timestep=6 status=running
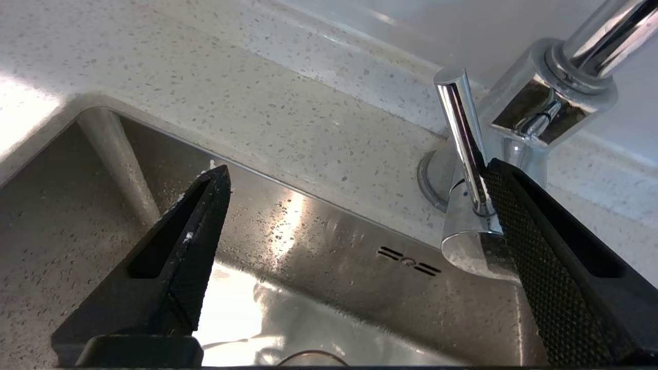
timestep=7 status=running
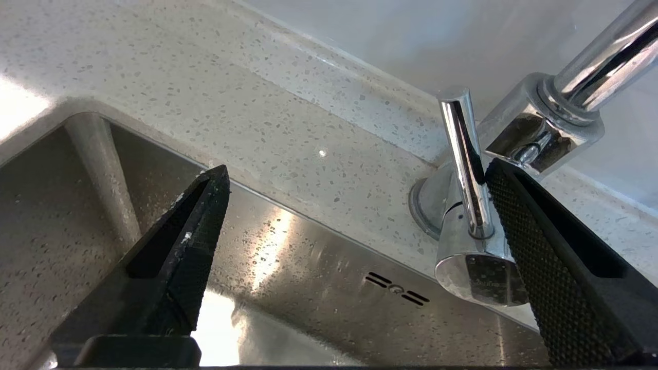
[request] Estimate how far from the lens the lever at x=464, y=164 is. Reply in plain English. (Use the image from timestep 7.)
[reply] The z-distance from the camera to the lever at x=464, y=164 is 12 centimeters.
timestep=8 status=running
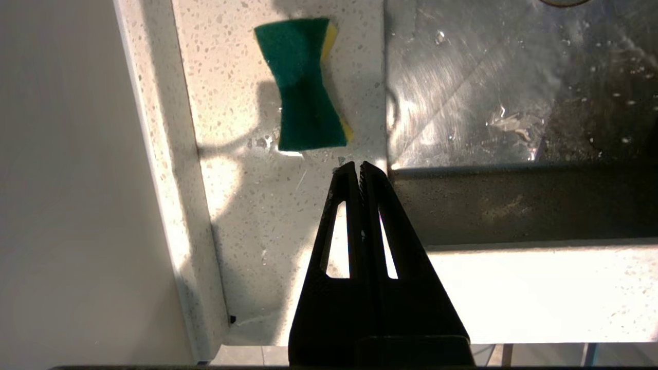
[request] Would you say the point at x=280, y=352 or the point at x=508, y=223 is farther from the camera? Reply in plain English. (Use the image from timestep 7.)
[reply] Out of the point at x=280, y=352 and the point at x=508, y=223, the one further from the camera is the point at x=280, y=352.
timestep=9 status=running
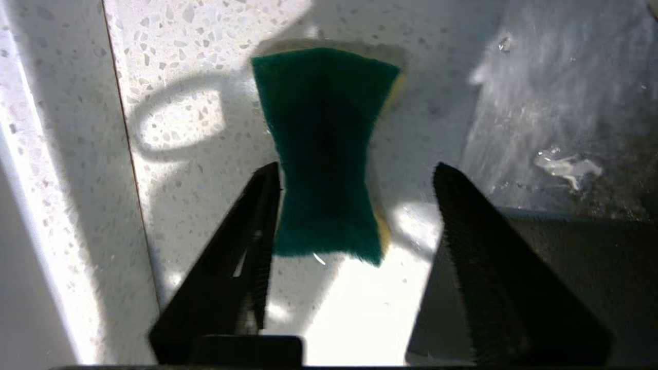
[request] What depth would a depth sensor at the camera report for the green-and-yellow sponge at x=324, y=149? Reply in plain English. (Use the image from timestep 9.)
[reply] Along the camera's viewing axis, the green-and-yellow sponge at x=324, y=149 is 14 centimeters out.
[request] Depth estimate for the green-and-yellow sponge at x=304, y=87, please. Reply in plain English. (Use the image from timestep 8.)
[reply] The distance between the lens and the green-and-yellow sponge at x=304, y=87 is 24 centimeters.
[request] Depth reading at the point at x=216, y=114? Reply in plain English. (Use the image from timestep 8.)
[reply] From the look of it, the point at x=216, y=114 is 27 centimeters from the camera.
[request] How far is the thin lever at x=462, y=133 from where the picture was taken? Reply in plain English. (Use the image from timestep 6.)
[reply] The thin lever at x=462, y=133 is at a depth of 12 centimeters.
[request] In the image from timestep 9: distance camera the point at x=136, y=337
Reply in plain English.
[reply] The depth at the point at x=136, y=337 is 18 centimeters.
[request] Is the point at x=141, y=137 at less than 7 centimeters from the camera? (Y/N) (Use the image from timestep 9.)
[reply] N.
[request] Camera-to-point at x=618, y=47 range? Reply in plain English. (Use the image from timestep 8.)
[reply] From the lens, the point at x=618, y=47 is about 41 centimeters away.
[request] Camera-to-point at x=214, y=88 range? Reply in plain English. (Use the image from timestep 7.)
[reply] Looking through the camera, the point at x=214, y=88 is about 25 centimeters away.
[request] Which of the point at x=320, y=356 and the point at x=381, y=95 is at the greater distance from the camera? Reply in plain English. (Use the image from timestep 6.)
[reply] Out of the point at x=320, y=356 and the point at x=381, y=95, the one further from the camera is the point at x=320, y=356.
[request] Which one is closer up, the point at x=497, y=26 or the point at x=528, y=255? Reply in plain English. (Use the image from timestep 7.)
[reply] The nearer to the camera, of the point at x=497, y=26 and the point at x=528, y=255, is the point at x=528, y=255.
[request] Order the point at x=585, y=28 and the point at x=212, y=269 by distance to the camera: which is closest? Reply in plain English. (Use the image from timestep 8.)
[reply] Comparing the point at x=585, y=28 and the point at x=212, y=269, the smaller distance from the camera belongs to the point at x=212, y=269.
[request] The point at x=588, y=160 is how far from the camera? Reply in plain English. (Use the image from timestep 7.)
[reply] From the lens, the point at x=588, y=160 is about 23 centimeters away.
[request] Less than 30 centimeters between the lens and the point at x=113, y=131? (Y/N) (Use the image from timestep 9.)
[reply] Y.
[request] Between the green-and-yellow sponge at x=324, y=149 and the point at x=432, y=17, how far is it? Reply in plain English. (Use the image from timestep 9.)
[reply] In the real scene, the point at x=432, y=17 and the green-and-yellow sponge at x=324, y=149 are separated by 7 centimeters, point to point.
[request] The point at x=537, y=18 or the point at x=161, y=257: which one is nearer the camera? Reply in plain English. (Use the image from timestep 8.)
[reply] Between the point at x=537, y=18 and the point at x=161, y=257, the one closer to the camera is the point at x=161, y=257.
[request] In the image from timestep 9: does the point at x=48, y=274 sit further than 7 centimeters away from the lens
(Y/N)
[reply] Y.
